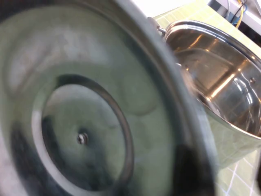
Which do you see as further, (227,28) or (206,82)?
(227,28)

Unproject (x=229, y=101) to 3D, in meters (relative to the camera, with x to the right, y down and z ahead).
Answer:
(0.196, -0.001, 0.485)

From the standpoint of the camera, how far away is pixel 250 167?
473 mm

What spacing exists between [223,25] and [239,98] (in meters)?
0.514

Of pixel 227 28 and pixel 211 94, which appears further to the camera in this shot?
pixel 227 28

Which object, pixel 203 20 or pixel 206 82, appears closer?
pixel 206 82

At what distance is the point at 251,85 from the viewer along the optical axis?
449 mm

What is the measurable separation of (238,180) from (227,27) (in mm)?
621

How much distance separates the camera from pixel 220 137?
343mm

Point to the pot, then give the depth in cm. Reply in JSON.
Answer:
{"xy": [220, 94], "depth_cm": 49.9}

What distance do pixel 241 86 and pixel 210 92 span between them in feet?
0.205

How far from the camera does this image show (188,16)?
80.6 centimetres

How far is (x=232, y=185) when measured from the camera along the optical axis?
42.9cm

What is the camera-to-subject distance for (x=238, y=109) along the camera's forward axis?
1.527 ft

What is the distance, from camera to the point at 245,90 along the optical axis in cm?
46.0

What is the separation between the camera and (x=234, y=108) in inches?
18.68

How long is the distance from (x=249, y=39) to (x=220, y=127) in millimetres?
705

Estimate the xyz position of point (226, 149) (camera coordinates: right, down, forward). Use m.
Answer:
(0.141, 0.069, 0.359)
